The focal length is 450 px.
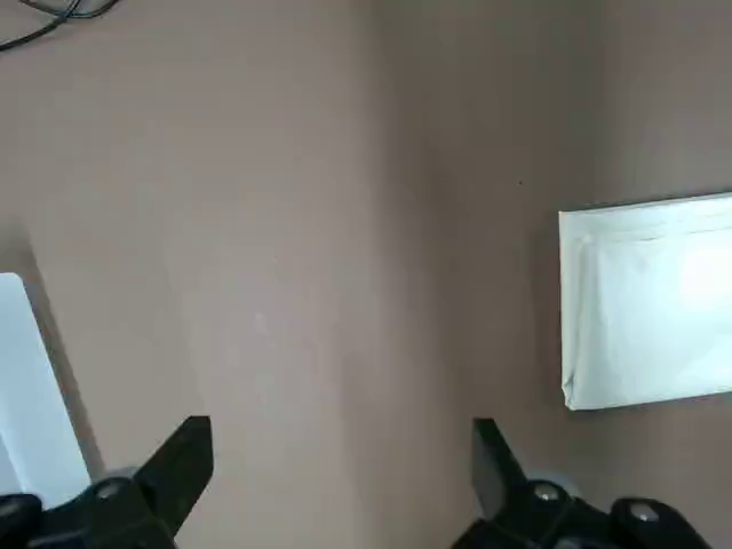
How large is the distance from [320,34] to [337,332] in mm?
340

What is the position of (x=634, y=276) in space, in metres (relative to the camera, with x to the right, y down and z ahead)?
(0.323, -0.006, 0.535)

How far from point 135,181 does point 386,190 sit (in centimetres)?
29.0

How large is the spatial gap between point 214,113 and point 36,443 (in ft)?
1.387

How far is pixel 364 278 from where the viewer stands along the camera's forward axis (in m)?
0.536

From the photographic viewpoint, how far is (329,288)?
0.537m

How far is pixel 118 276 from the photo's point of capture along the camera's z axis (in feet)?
1.732

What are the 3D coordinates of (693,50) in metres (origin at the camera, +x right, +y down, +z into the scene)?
(0.368, -0.260, 0.499)

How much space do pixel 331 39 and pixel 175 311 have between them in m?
0.364

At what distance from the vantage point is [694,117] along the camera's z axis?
0.512 meters

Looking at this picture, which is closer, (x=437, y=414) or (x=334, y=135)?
(x=334, y=135)

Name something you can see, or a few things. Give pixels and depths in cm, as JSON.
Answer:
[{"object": "tablecloth", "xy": [646, 300], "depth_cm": 54.0}]

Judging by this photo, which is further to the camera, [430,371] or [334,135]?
[430,371]

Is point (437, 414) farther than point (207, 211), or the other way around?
point (437, 414)

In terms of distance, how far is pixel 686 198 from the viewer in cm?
52.7

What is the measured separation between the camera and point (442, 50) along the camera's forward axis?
19.39 inches

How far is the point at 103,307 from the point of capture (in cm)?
53.4

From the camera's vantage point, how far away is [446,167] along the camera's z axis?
1.690 feet
